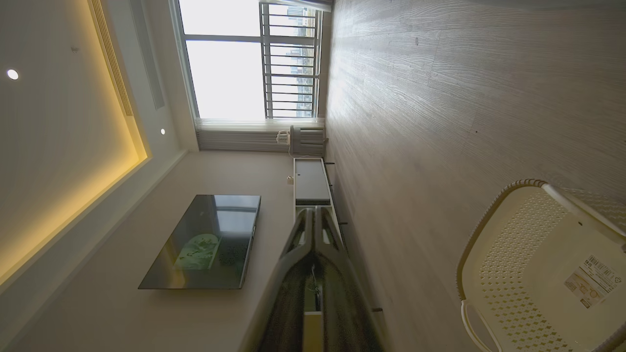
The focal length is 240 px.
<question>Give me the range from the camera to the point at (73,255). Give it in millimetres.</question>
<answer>The point at (73,255) sits about 2083 mm away.</answer>
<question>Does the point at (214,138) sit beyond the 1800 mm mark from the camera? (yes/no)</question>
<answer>yes</answer>
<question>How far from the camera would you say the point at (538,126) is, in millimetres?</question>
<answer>I'd estimate 479 mm.</answer>
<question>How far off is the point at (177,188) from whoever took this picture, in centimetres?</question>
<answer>Roughly 296.3 cm from the viewpoint.</answer>
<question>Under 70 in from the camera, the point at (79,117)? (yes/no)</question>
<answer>no</answer>
